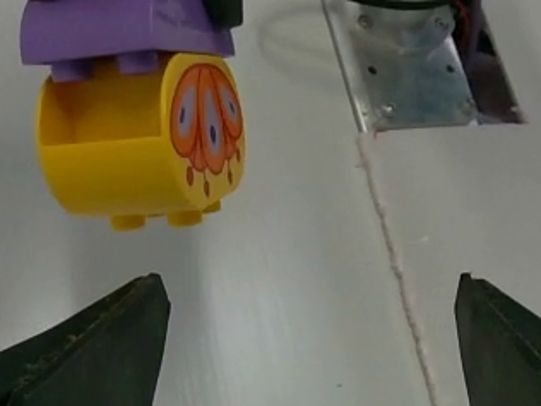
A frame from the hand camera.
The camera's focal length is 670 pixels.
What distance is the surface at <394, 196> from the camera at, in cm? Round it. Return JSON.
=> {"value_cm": 39}
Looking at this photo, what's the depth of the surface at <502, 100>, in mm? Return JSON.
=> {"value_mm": 449}
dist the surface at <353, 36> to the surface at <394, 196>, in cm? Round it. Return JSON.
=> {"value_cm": 11}
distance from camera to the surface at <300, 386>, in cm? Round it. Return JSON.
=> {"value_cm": 34}
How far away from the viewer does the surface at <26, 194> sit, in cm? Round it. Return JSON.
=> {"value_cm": 33}
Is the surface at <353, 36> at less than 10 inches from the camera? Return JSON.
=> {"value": false}
